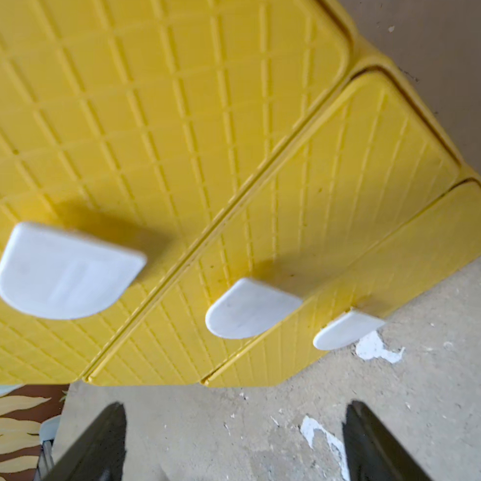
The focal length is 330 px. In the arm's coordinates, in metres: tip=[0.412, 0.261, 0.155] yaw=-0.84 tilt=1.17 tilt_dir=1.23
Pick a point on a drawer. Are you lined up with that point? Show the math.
Drawer: pixel (367, 166)
Spot straight below the gripper: (434, 420)
Offset right in the image ≈ 0.044 m (measured in the arm's xy plane; from this camera angle, the point appears left of the landing spot)
Offset up in the image ≈ 0.069 m
Image right, in the arm's axes = (cos(yaw), sin(yaw)) = (cos(-0.84), sin(-0.84)) = (0.667, -0.745)
Image up, in the arm's axes = (-sin(yaw), cos(yaw)) = (0.745, 0.667)
Move = offset right × image right + offset up × image up = 0.044 × (0.667, -0.745) + 0.069 × (0.745, 0.667) = (0.081, 0.013) m
Target = tip + move = (0.412, 0.261) + (0.081, 0.013) = (0.493, 0.274) m
Distance to move = √(0.081² + 0.013²) = 0.082 m
Lined up (within 0.02 m)? 0.082 ≥ 0.02, so no
